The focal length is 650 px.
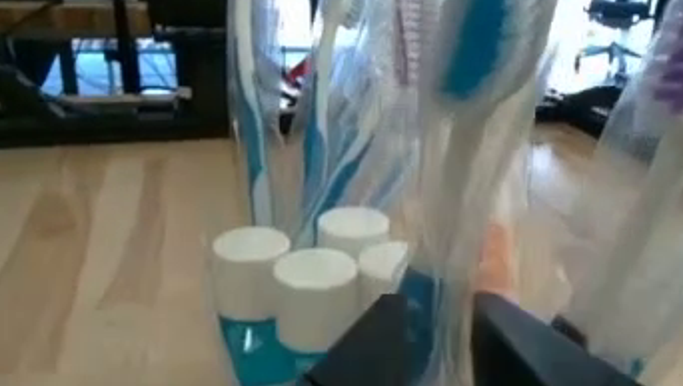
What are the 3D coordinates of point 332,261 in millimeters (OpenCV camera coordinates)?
(-2, 18, 177)

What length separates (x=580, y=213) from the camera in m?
0.45

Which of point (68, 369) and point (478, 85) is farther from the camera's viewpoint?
point (68, 369)

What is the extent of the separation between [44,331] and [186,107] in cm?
31.6

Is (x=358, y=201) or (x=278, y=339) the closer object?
(x=278, y=339)

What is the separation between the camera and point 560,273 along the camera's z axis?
368mm

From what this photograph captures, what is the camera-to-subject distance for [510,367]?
8.1 centimetres

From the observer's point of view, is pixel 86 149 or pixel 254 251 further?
pixel 86 149

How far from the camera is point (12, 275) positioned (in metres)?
0.36

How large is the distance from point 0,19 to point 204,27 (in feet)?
3.47

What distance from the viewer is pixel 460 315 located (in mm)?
111

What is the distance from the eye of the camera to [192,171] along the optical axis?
1.692 ft

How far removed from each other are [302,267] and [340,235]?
2.1 centimetres

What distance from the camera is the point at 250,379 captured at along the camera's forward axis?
0.17 meters

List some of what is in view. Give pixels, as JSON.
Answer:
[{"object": "wrapped toothbrush", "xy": [442, 327]}]

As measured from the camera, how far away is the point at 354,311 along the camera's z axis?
0.563ft

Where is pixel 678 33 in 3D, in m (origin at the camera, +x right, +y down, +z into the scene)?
(0.048, -0.023, 0.090)

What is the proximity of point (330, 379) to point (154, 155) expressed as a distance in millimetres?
501
